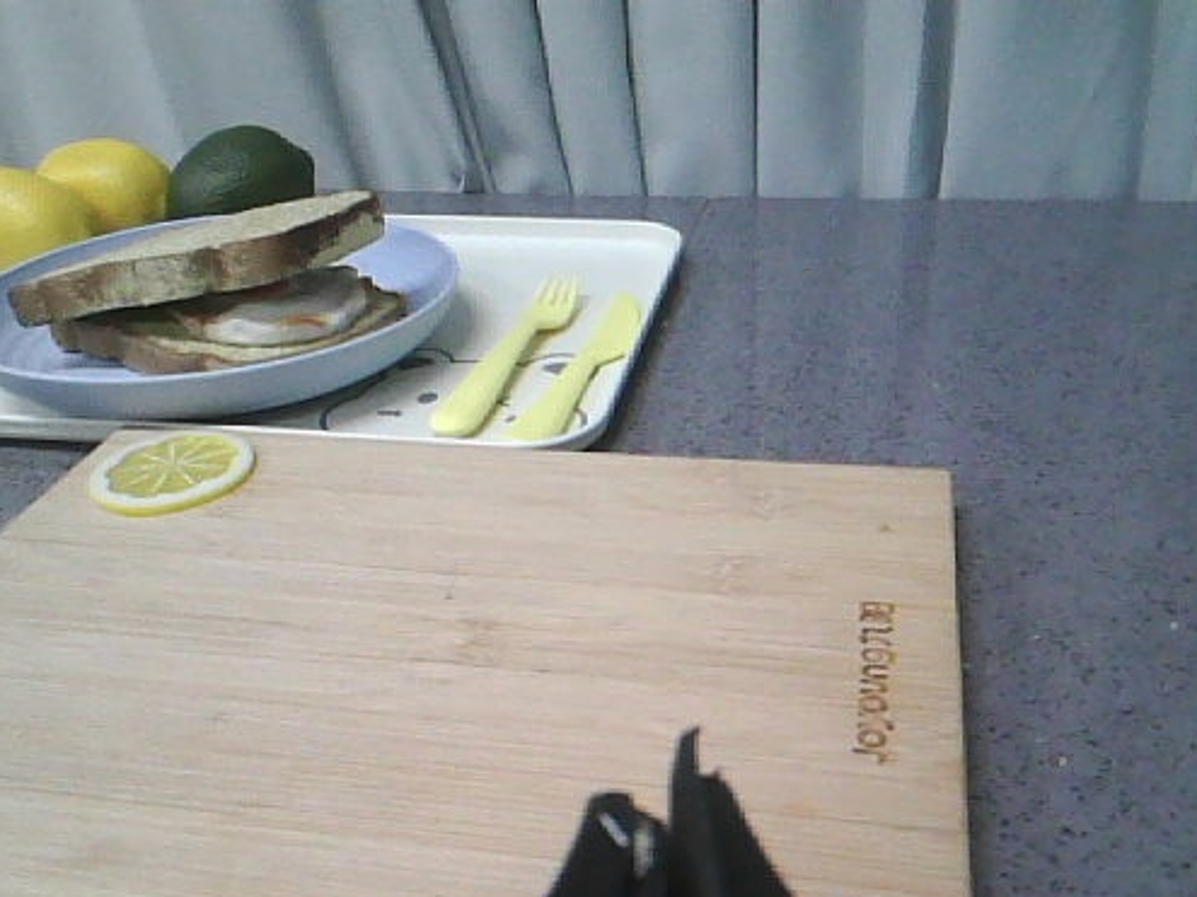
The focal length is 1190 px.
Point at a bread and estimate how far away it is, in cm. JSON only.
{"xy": [238, 252], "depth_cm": 48.1}
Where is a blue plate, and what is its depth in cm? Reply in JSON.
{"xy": [409, 259], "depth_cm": 61.1}
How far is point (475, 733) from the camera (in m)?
0.326
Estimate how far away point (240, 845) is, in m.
0.297
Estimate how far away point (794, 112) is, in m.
0.719
